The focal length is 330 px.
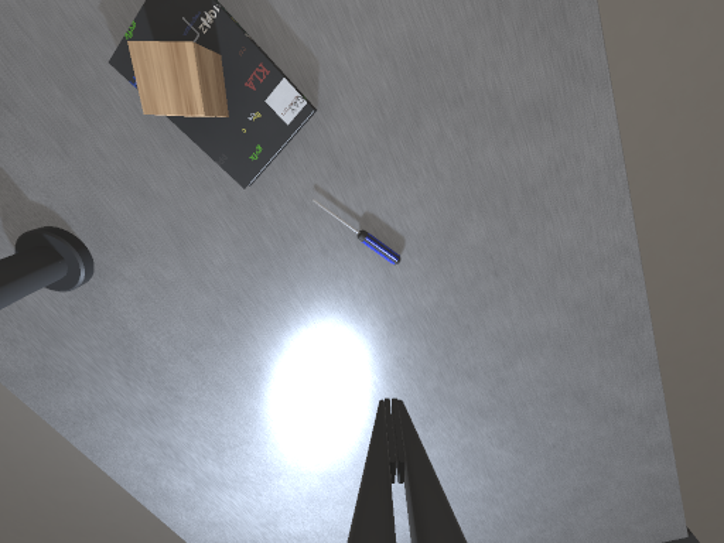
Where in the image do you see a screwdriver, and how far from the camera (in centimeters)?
(369, 241), 42.1 centimeters

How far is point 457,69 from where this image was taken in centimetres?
35.6

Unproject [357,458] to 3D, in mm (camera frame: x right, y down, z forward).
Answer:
(-9, 346, 607)

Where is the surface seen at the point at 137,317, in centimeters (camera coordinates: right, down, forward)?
(-33.7, 6.9, 49.5)

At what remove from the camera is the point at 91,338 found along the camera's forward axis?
1.682 ft

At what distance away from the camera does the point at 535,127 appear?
1.237 ft

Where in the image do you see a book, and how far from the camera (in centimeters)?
[246,79], 34.7 centimeters

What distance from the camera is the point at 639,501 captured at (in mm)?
635

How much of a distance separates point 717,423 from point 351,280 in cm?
182.9

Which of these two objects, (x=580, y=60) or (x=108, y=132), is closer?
(x=580, y=60)

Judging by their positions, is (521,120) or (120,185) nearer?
(521,120)

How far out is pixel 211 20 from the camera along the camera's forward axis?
327 mm

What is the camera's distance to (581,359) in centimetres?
50.5

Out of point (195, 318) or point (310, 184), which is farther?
point (195, 318)

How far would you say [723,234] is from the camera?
103.4cm

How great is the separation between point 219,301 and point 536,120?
0.472 m

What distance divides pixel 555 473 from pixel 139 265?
0.784 meters

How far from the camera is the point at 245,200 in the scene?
0.419 m

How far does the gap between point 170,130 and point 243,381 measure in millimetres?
379

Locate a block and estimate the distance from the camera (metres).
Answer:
(178,78), 0.297 metres
